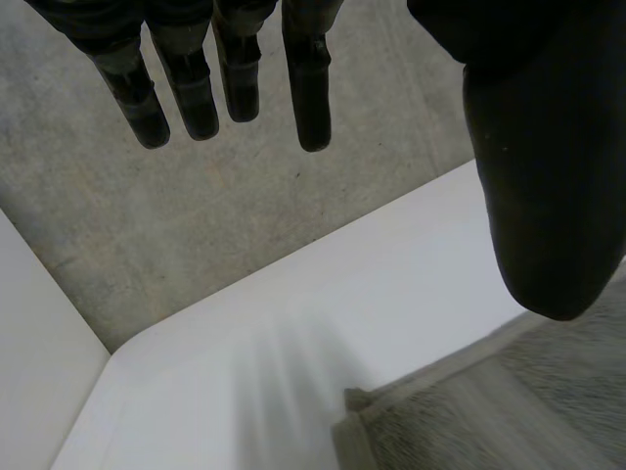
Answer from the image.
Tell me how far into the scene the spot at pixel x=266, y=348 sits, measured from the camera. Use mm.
364 millimeters
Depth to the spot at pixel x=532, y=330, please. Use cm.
23.8 centimeters
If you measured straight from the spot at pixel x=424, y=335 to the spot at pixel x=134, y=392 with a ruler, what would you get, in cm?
30.9 centimeters
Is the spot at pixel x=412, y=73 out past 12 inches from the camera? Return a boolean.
True
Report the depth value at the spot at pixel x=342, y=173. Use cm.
56.9 centimeters
